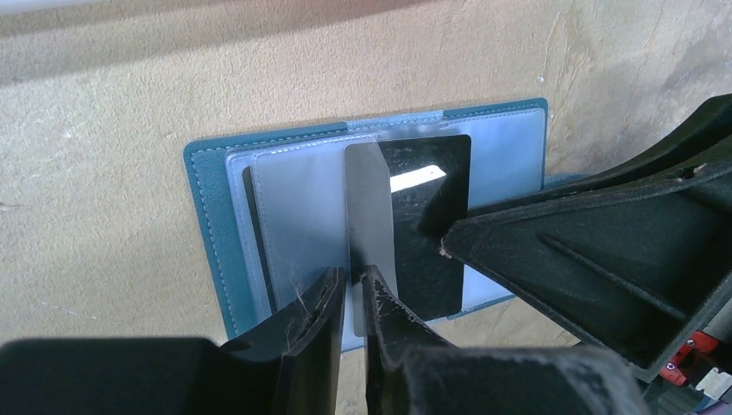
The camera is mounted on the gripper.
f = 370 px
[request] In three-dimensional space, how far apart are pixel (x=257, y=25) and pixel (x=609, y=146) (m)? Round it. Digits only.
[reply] 0.19
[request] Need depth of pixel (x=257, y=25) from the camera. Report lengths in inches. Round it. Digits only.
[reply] 5
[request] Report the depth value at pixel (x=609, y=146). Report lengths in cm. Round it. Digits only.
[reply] 21
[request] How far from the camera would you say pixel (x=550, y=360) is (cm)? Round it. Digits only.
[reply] 3
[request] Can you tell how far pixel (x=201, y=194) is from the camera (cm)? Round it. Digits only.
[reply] 13
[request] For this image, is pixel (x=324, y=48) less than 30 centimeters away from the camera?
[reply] Yes.
